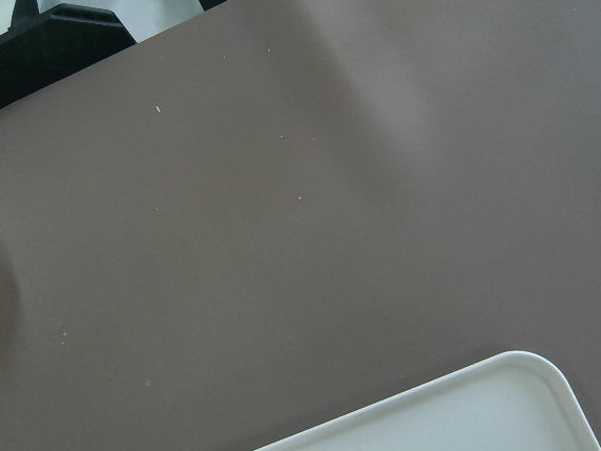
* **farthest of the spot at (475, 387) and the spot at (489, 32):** the spot at (489, 32)
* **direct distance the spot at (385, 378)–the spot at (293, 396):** 7.0 cm
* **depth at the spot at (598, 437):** 32.5 cm
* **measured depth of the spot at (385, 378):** 35.7 cm
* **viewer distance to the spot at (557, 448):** 32.4 cm
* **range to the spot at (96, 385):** 39.0 cm
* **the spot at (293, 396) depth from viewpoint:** 36.4 cm
